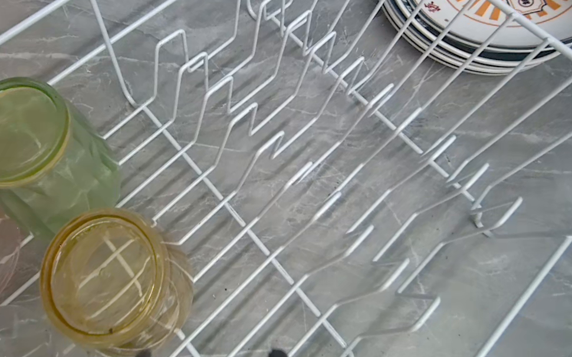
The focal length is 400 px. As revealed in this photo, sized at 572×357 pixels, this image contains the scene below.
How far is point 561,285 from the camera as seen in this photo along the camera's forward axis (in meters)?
0.36

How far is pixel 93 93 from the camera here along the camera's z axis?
33.1cm

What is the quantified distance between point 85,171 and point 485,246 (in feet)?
1.02

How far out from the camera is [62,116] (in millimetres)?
203

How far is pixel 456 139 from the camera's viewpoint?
0.38 meters

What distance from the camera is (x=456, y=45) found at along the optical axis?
37.7 centimetres

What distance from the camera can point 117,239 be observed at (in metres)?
0.19

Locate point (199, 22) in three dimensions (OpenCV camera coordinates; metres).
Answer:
(-0.087, -0.145, 0.374)

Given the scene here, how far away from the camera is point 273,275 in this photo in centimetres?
31.6

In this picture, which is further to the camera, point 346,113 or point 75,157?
point 346,113

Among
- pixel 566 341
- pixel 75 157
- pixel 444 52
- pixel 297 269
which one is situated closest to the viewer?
pixel 75 157

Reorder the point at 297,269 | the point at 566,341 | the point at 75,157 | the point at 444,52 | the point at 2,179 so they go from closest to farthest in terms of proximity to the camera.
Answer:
the point at 2,179
the point at 75,157
the point at 297,269
the point at 566,341
the point at 444,52

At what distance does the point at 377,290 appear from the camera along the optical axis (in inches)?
13.09

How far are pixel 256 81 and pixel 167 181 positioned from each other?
0.12m

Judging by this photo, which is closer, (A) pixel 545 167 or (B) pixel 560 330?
(B) pixel 560 330

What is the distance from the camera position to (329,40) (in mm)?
394

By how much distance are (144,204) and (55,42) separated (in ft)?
0.58

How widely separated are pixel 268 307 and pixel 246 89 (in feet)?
0.58

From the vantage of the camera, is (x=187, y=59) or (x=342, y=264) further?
(x=187, y=59)

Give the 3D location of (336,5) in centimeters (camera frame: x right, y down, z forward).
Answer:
(4.8, -16.6, 41.0)

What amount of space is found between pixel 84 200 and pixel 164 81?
5.83 inches

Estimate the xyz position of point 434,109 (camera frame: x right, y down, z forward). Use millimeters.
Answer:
(131, -61, 391)

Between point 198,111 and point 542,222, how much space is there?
299 mm
